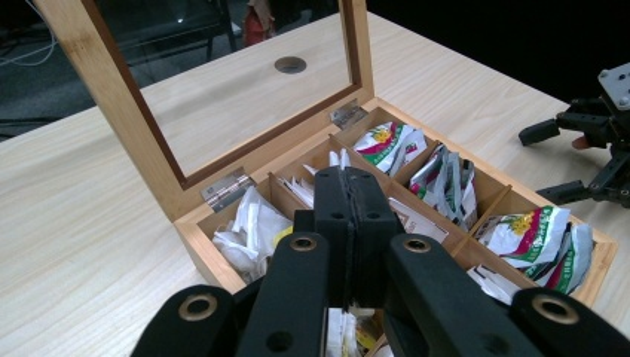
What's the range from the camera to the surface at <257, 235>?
Maybe 22.3 cm.
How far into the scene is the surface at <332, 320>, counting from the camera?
Estimated at 20.5 cm.
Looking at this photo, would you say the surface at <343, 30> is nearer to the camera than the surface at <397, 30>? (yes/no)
yes
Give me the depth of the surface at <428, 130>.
The camera is 30.6 cm from the surface at <428, 130>.
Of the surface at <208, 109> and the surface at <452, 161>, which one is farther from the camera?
The surface at <452, 161>, by depth.
